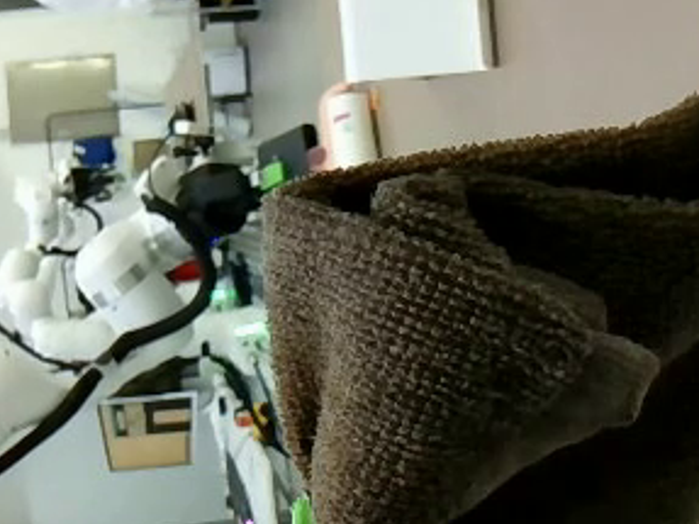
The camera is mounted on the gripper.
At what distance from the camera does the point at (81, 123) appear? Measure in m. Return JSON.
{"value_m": 6.07}
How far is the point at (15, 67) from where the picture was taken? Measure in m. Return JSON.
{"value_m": 5.92}
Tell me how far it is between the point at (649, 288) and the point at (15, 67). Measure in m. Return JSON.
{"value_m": 6.44}
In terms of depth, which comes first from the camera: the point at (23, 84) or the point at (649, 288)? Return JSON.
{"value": "point at (649, 288)"}
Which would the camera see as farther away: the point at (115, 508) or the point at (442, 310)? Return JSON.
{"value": "point at (115, 508)"}
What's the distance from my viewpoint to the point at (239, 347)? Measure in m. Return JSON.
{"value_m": 2.38}
